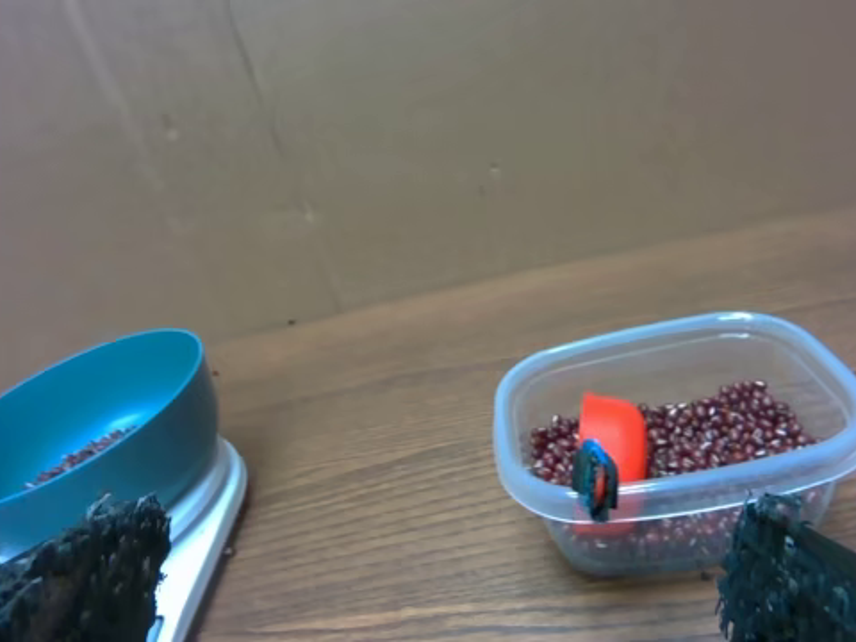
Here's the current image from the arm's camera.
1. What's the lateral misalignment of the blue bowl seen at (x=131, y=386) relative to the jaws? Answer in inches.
Left: 9.5in
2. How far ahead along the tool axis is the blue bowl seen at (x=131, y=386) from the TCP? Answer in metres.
0.296m
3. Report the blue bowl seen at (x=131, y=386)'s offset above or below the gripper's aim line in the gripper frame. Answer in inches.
Down: 6.0in
